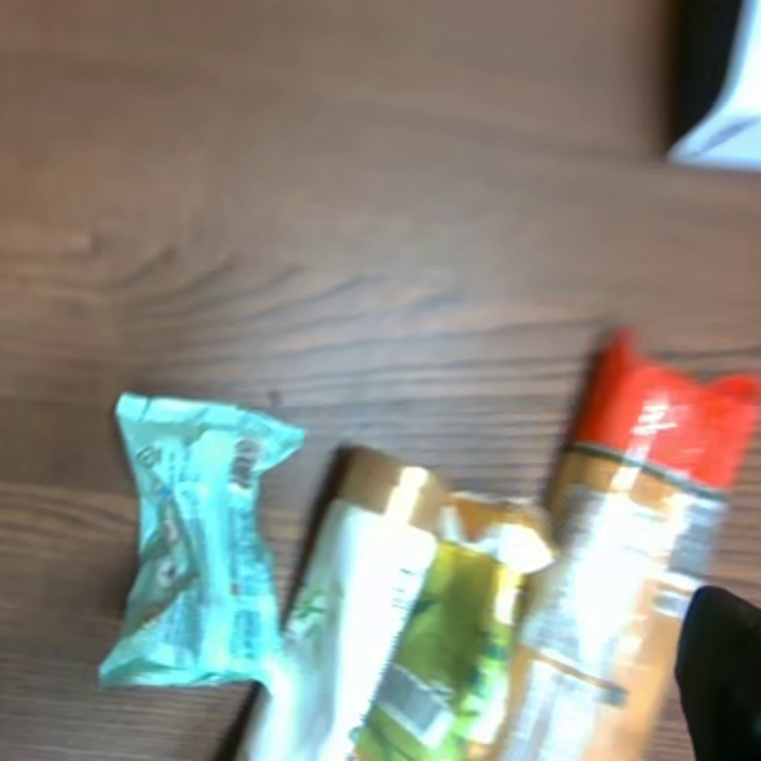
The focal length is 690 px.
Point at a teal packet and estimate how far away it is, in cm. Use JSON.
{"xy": [203, 444], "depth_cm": 30.3}
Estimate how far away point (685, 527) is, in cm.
32.3
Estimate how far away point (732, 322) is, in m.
0.368
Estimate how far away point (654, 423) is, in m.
0.318
